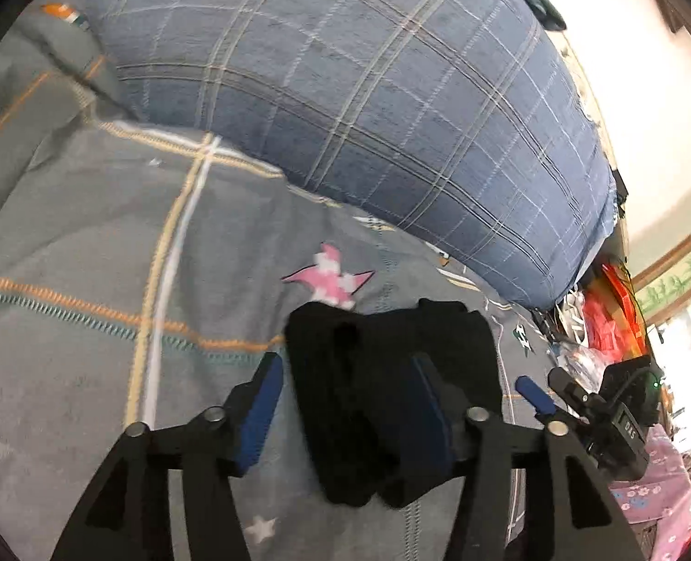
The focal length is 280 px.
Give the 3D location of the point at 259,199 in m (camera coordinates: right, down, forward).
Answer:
(-0.082, -0.076, 0.253)

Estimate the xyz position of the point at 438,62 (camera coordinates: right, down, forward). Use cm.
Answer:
(11.1, -26.3, 25.2)

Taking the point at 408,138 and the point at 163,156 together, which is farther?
the point at 408,138

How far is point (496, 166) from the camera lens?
1.194 feet

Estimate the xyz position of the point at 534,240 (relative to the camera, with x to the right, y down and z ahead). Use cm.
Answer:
(38.5, -8.2, 48.3)

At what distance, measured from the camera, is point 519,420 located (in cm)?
33.0

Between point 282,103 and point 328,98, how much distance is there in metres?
0.050

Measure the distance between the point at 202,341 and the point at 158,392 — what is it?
0.043 meters

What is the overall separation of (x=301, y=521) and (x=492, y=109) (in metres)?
0.483

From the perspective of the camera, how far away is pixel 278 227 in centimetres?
24.7

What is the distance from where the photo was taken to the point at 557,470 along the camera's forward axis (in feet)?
0.147

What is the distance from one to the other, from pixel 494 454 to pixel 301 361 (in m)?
0.139

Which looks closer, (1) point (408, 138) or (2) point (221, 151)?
(2) point (221, 151)

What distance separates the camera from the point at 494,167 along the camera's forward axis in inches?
14.36

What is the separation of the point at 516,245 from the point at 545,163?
6.71 inches

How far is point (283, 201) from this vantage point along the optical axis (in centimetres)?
27.3

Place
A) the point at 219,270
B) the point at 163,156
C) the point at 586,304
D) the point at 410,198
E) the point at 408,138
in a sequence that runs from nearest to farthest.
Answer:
the point at 219,270 < the point at 163,156 < the point at 408,138 < the point at 410,198 < the point at 586,304

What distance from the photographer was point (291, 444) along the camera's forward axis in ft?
0.492

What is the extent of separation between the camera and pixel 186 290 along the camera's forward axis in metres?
0.164

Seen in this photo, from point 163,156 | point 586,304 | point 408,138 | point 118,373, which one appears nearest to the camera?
point 118,373

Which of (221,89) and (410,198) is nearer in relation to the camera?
(221,89)

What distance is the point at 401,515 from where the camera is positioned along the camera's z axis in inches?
6.42

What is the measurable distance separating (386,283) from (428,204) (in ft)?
0.543
